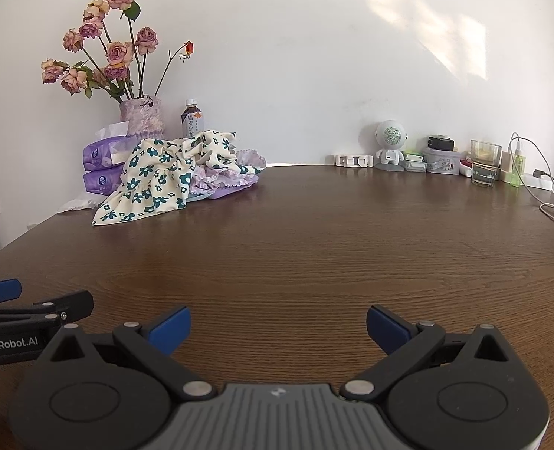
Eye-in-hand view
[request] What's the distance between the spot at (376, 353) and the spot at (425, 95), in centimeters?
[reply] That's roughly 76.5 cm.
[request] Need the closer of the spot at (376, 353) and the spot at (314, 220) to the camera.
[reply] The spot at (376, 353) is in front.
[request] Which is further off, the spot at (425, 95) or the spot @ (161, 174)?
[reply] The spot at (425, 95) is deeper.
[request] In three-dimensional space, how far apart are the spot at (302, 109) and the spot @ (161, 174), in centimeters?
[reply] That's roughly 42.4 cm.
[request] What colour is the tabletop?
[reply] Dark brown
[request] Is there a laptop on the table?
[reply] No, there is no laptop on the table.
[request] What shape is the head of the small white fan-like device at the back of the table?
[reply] Round
